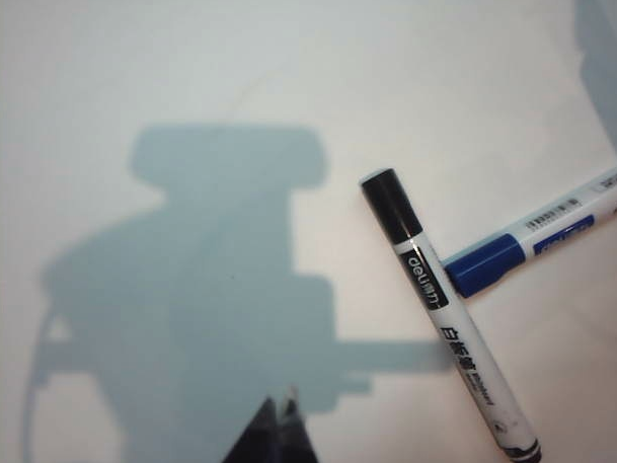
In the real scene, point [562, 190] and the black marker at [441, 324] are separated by 8.3 centimetres, point to point.
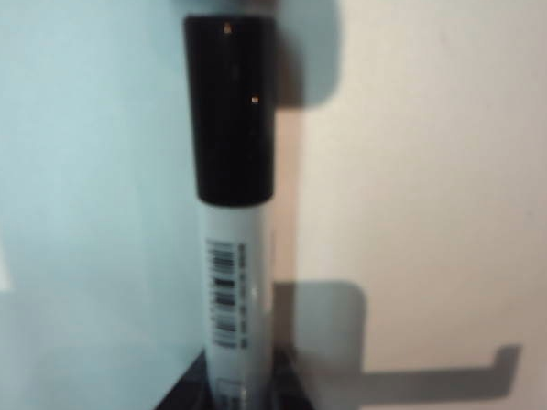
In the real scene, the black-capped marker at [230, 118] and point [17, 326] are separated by 7.3 centimetres, point to point.
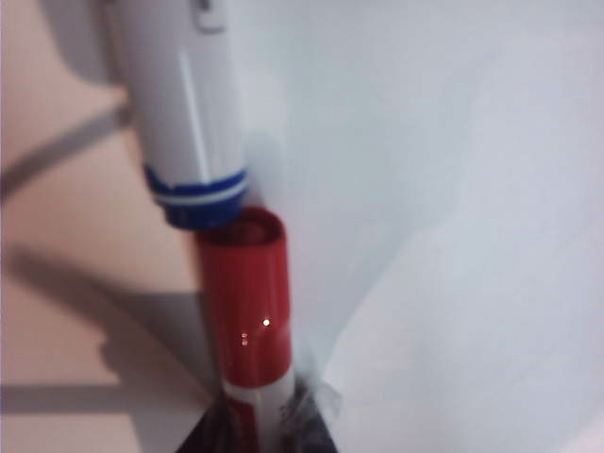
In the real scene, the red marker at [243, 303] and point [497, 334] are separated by 6.1 centimetres, point to point.
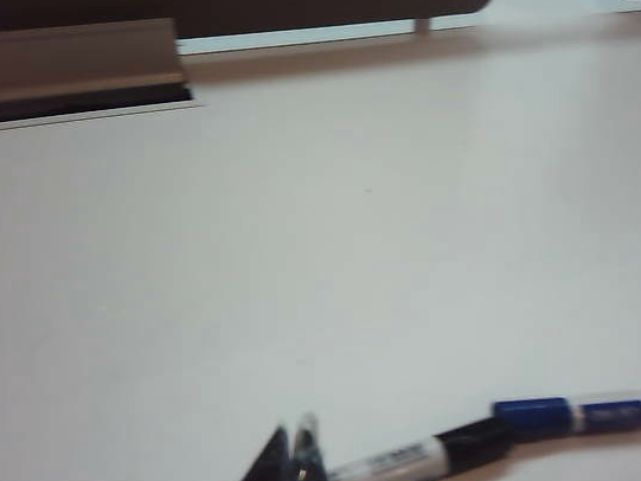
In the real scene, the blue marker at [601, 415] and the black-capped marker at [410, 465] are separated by 8.5 centimetres, point to point.
